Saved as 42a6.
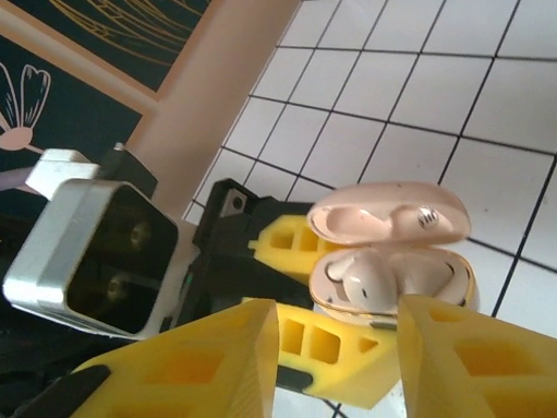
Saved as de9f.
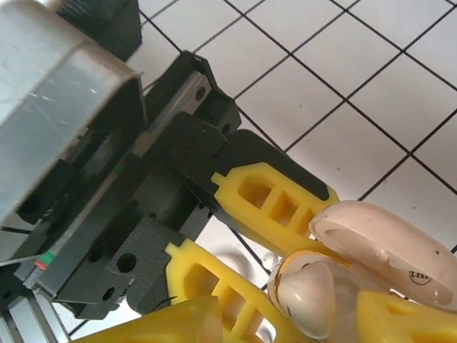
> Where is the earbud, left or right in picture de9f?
Right.
